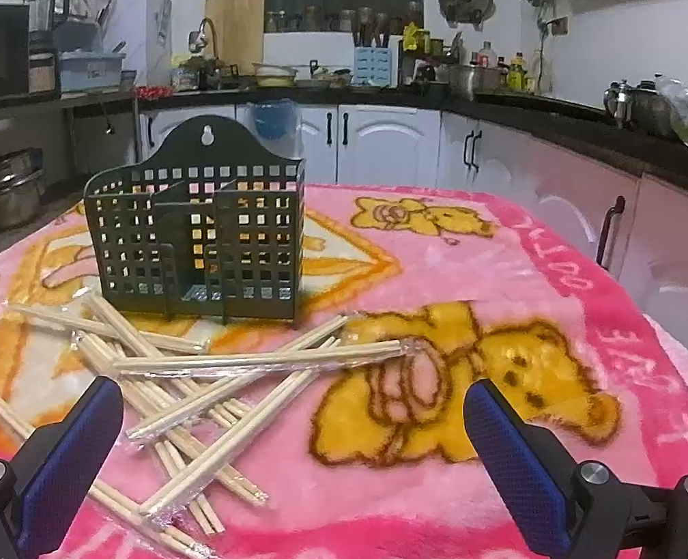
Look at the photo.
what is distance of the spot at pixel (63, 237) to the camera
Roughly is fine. That's 0.49 metres.
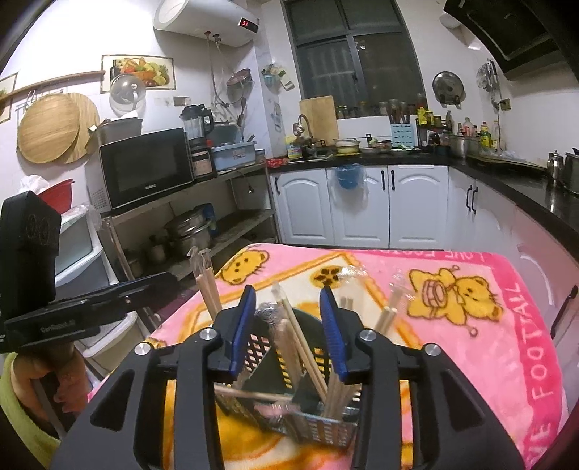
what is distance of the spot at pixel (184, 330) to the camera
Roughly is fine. That's 0.40 metres.
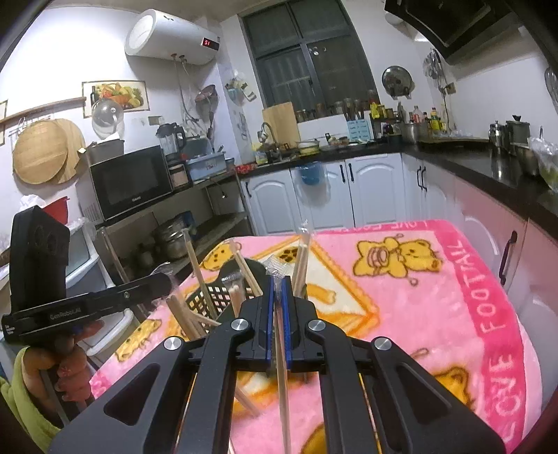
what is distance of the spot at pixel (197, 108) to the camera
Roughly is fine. That's 1.71 metres.
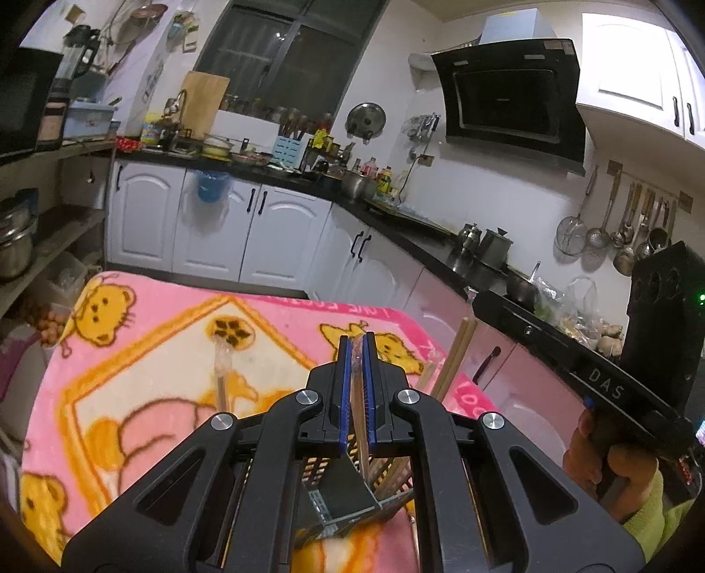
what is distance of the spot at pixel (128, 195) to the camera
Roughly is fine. That's 0.97 metres.
